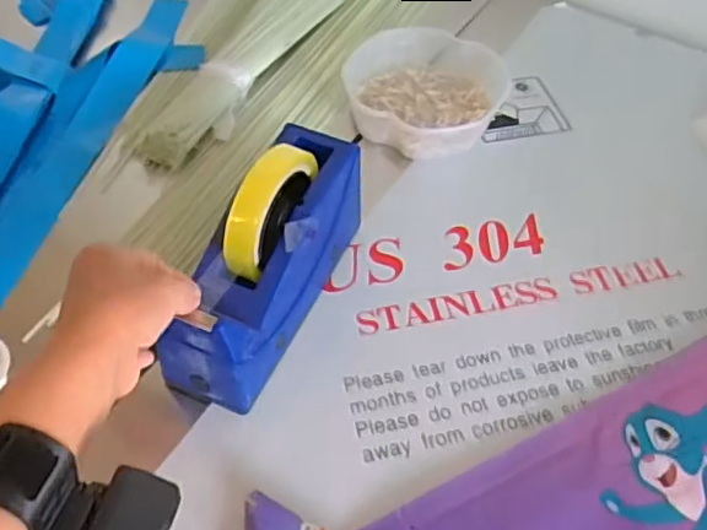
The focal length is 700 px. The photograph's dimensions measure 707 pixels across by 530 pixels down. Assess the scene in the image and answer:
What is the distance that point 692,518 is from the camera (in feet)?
1.508

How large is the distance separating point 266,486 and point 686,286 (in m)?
0.376

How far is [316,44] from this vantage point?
2.485ft

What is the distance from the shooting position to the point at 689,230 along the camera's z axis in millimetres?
622

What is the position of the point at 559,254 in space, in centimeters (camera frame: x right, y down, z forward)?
(17.7, -0.9, 60.4)

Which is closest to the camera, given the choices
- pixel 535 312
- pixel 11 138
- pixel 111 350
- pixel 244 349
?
pixel 111 350

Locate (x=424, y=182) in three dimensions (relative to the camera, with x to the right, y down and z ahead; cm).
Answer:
(6.5, -7.6, 64.3)

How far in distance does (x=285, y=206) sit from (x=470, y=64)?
1.099ft

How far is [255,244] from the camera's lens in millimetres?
474

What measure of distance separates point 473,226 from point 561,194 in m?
0.098

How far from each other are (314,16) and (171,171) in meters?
0.268

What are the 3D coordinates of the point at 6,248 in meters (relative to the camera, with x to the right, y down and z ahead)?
(-0.284, -0.014, 0.575)

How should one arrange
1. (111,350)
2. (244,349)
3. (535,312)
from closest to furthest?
(111,350) → (244,349) → (535,312)

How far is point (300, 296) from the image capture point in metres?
0.522

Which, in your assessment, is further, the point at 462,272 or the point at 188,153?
the point at 188,153

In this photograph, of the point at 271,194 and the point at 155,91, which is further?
the point at 155,91

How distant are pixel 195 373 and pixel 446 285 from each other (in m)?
0.217

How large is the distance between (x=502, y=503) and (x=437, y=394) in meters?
0.090

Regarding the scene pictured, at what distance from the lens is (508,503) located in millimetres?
462

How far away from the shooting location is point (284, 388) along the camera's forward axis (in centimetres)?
51.2

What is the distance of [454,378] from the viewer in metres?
0.524

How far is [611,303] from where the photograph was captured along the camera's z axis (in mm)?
569

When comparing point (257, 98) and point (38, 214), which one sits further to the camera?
point (257, 98)
